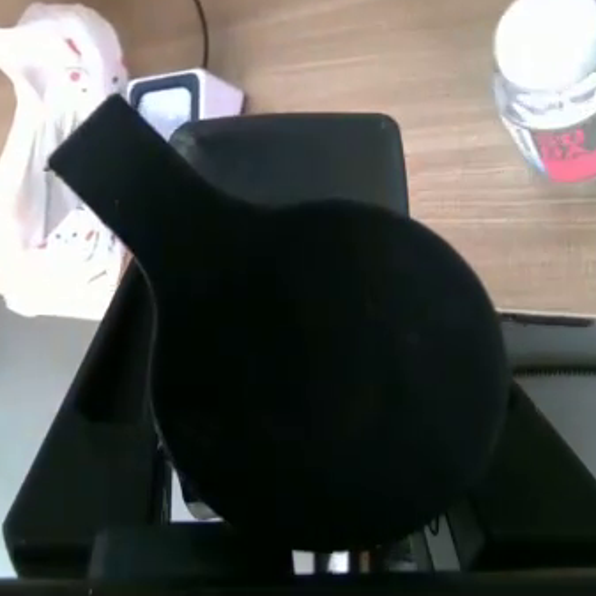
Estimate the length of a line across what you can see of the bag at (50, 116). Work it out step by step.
True size ~ 33.5 cm
Edge pixels: (50, 6), (50, 313)
Apparent size = 313 - 6 = 307 px
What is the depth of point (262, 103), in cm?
53.3
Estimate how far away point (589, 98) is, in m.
0.242
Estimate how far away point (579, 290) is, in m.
0.373
